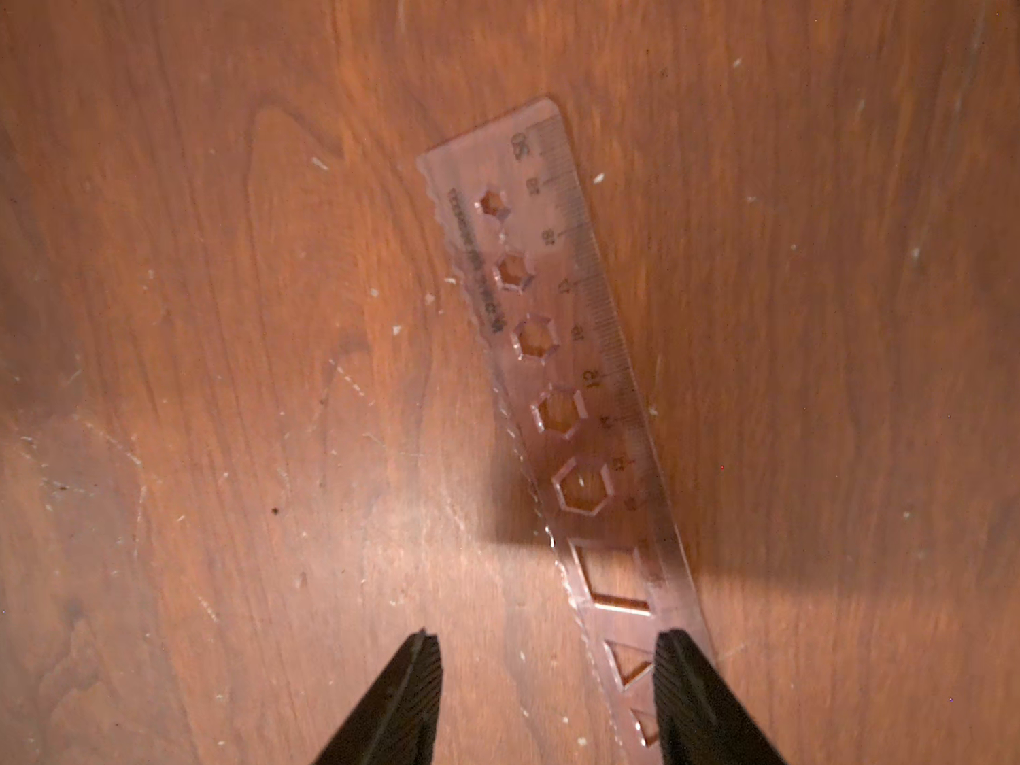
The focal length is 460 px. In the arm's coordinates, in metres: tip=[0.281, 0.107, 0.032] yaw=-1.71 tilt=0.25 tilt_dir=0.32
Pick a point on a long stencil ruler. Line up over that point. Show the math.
Long stencil ruler: at (501, 177)
Where the gripper would land: (569, 589)
Offset right in the picture: about -0.016 m
Offset up in the picture: about 0.092 m
Picture right, in the arm's axes = (cos(yaw), sin(yaw)) = (cos(-1.71), sin(-1.71)) = (-0.139, -0.990)
Picture up, in the arm's axes = (-sin(yaw), cos(yaw)) = (0.990, -0.139)
Move = offset right * picture right + offset up * picture up = -0.016 * (-0.139, -0.990) + 0.092 * (0.990, -0.139) = (0.093, 0.003) m
Target = tip + move = (0.281, 0.107) + (0.093, 0.003) = (0.374, 0.110) m
Length of the move = sqrt(0.093^2 + 0.003^2) = 0.093 m
Lined up already (within 0.02 m)? 0.093 >= 0.02, so no
